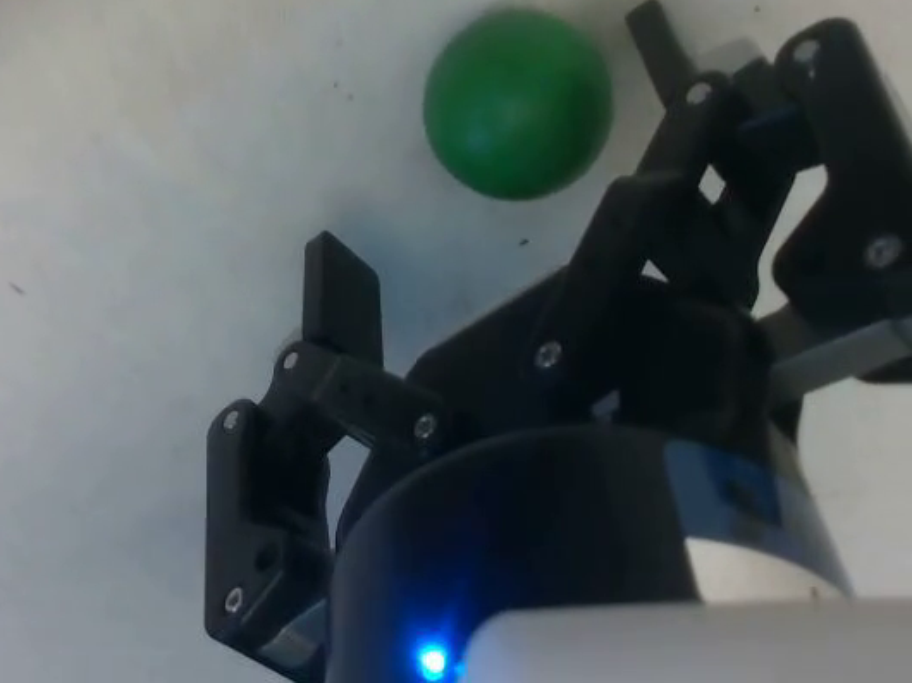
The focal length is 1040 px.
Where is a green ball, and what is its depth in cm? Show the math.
Location: (520, 102)
Endpoints: (451, 172), (586, 37)
Span in pixels = sqrt((586 - 451)**2 + (172 - 37)**2) = 191 px
True span ~ 4.3 cm
Distance from the camera = focal length * true span / span in pixels = 1040 * 4.3 / 191 = 23.4 cm
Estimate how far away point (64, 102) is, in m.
0.28
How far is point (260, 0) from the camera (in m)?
0.25
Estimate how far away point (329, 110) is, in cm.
27.5
